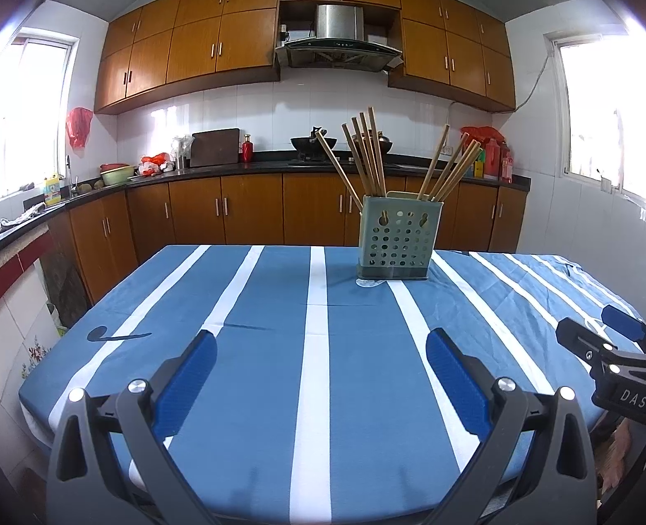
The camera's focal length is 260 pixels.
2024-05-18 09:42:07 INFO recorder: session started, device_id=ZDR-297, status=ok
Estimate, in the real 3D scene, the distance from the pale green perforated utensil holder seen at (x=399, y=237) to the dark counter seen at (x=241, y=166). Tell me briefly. Best guess: 1.41 m.
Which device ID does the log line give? ZDR-297
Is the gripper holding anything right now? No, the gripper's jaws are open and empty.
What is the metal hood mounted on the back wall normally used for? It is used to draw away smoke, steam and cooking smells.
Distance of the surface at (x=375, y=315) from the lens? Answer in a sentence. It's roughly 0.33 m from the lens.
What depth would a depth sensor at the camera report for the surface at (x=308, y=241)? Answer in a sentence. I'd estimate 1.59 m.
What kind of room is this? It is a kitchen with wooden cabinets and white tiled walls.
